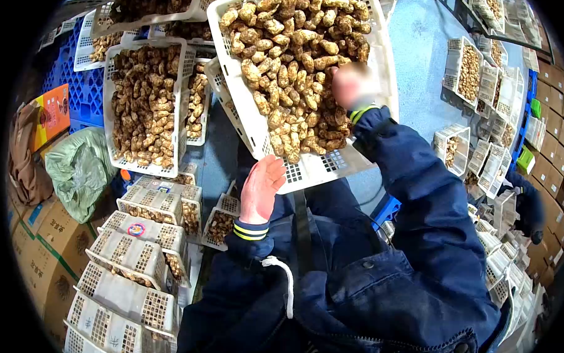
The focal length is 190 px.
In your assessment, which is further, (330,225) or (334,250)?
(330,225)

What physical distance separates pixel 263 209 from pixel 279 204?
0.239 metres

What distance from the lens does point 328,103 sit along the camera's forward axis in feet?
1.595

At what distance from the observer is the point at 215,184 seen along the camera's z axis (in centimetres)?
119.0

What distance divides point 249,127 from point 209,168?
32.23 inches

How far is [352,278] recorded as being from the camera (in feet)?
0.652

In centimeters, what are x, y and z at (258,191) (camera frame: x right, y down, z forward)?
(-4.4, 2.9, 36.3)

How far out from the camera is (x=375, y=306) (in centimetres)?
14.7

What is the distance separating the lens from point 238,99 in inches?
14.82

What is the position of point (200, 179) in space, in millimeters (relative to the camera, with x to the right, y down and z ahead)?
(-529, 20, 1165)

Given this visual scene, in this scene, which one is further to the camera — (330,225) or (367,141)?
(330,225)

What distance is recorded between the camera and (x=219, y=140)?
1058 millimetres

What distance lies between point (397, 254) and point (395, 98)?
1.137ft

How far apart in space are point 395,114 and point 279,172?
0.307 metres

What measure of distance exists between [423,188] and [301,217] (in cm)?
29.8

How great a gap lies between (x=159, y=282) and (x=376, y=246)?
69.3 cm

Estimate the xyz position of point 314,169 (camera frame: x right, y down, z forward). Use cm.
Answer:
(8.5, -1.8, 50.0)

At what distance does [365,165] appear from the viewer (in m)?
0.461

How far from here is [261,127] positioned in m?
0.471

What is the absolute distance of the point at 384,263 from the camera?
7.97 inches
